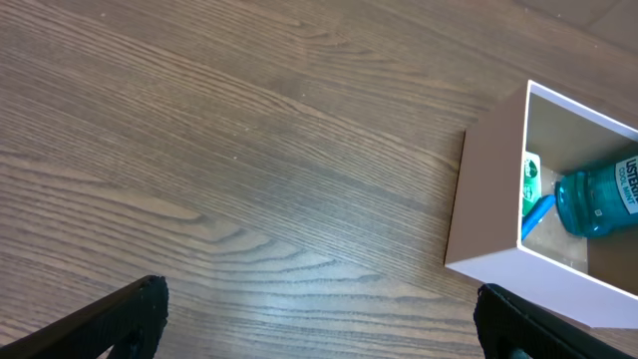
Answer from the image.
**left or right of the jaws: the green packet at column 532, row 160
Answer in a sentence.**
To grasp the green packet at column 532, row 160, the jaws have to slide right.

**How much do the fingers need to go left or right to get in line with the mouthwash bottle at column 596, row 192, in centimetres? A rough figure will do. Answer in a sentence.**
The side-to-side move that centers the gripper on the mouthwash bottle at column 596, row 192 is 32 centimetres to the right.

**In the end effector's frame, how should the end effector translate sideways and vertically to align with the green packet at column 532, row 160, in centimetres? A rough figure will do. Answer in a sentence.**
Aligning the claw with the green packet at column 532, row 160 in the gripper's own frame takes 26 centimetres to the right and 8 centimetres down.

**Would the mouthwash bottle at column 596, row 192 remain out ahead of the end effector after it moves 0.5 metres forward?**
no

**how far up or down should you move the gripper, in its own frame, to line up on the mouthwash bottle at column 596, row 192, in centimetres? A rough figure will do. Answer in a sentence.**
The up/down move of the end effector in its own frame that lines it up with the mouthwash bottle at column 596, row 192 is 10 centimetres down.

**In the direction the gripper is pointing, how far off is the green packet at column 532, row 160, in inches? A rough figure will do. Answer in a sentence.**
In the gripper's forward direction, the gap from the tips to the green packet at column 532, row 160 measures 11 inches.

